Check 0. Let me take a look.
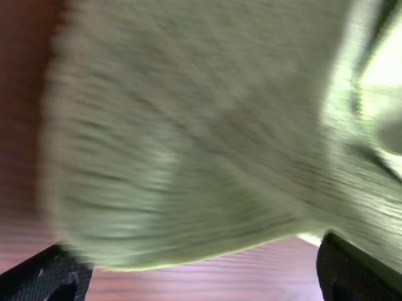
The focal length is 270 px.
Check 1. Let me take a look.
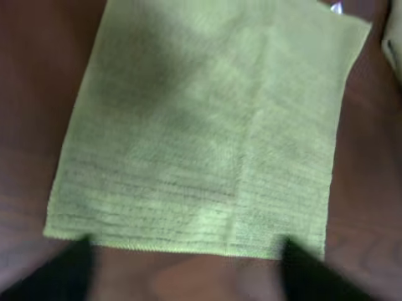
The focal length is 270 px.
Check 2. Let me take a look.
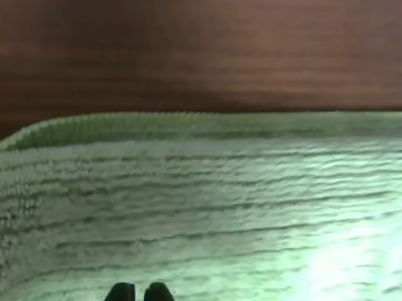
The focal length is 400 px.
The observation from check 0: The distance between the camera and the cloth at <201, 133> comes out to 10.8 cm.
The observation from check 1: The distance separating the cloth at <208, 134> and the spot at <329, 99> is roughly 19.5 cm.
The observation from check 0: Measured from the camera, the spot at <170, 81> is 9.1 cm away.
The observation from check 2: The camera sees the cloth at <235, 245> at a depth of 15.4 cm.
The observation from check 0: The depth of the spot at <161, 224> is 11.1 cm.
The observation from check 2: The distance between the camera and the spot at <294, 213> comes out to 16.7 cm.
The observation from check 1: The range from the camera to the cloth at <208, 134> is 24.3 cm.
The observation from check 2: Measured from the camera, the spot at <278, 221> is 16.3 cm away.
